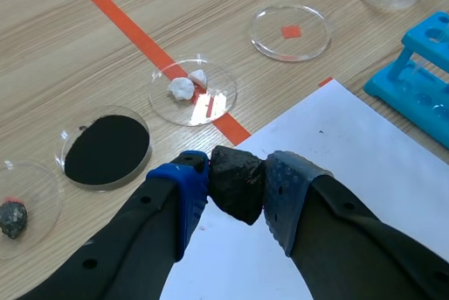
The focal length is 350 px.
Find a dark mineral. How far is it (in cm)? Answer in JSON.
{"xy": [236, 177], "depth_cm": 14.9}
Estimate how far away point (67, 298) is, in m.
0.067
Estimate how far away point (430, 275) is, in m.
0.072
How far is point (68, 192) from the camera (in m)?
0.304
